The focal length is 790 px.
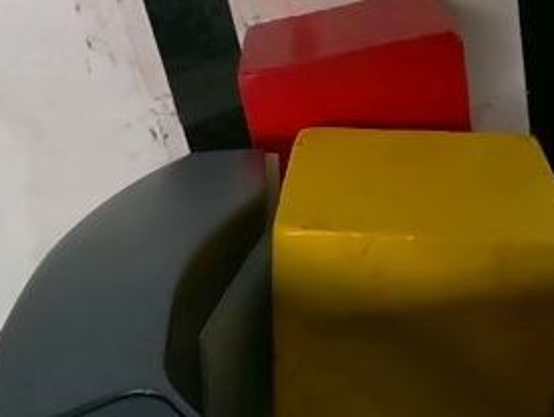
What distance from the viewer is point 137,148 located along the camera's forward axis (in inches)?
7.40

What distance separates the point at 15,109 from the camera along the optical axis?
0.18m

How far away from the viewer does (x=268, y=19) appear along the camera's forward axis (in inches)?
6.91

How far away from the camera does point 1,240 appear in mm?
198

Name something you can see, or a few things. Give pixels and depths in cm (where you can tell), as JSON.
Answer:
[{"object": "yellow cube", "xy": [430, 301]}, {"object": "red cube", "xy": [359, 69], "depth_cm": 14.3}]

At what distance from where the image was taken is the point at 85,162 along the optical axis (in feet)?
0.62

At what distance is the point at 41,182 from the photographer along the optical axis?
0.19 m

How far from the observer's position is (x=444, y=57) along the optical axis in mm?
141

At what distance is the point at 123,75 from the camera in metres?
0.18

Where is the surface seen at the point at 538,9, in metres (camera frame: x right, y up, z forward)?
(0.057, 0.043, 0.176)
